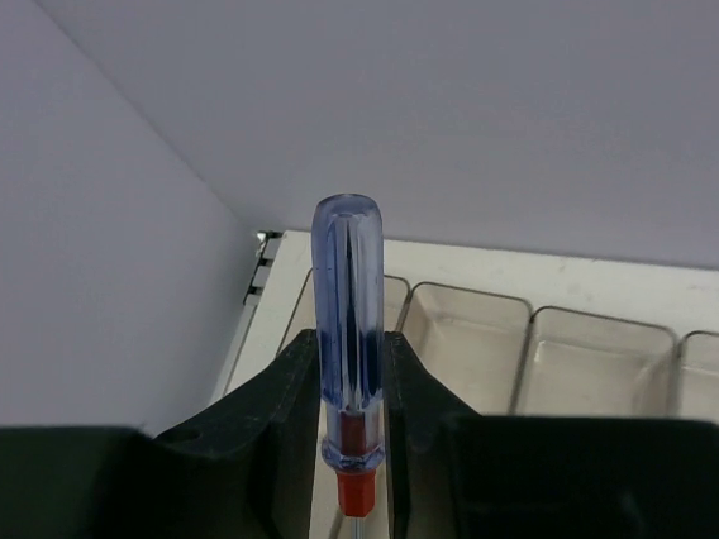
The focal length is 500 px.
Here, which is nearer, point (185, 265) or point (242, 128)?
point (242, 128)

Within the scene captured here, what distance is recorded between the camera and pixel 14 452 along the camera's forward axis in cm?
3.3

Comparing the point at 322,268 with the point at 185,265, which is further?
the point at 185,265

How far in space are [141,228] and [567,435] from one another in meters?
0.37

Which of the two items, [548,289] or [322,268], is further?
[548,289]

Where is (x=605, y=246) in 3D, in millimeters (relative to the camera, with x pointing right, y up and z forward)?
(171, 16, 339)

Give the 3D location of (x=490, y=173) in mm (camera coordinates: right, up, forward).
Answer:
(81, 59, 306)

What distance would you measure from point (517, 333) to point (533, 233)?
72 mm

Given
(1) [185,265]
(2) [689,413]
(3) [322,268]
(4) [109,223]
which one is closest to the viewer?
(3) [322,268]

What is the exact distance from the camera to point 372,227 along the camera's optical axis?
0.11 metres

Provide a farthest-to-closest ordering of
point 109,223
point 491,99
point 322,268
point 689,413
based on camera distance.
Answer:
1. point 109,223
2. point 689,413
3. point 491,99
4. point 322,268

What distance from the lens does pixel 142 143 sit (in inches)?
14.05

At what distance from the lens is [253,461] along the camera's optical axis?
0.07m

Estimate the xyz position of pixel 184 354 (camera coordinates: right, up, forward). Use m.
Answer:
(-0.146, -0.072, 0.413)

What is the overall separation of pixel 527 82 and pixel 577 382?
19.5 centimetres

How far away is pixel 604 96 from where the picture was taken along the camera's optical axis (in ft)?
0.76

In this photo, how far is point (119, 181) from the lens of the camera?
13.45 inches

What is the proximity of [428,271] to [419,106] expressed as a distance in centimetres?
15.2

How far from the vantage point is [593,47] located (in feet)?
0.69

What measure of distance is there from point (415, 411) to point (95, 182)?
0.31 m

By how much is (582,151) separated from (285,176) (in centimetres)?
20.8

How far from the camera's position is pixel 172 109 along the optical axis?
0.34 meters

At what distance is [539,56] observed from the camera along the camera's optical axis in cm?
22.2
